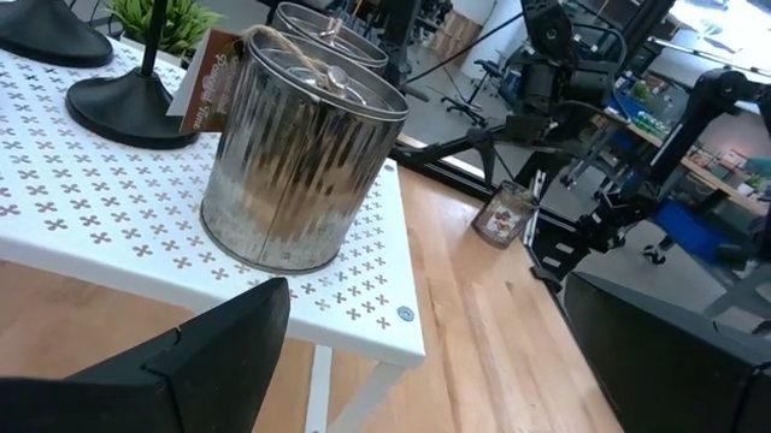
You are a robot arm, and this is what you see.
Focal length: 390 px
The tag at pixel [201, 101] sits 13.9 centimeters from the gripper's fingertips.
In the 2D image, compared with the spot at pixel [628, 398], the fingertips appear higher.
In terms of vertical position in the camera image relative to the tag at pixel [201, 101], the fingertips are further down.
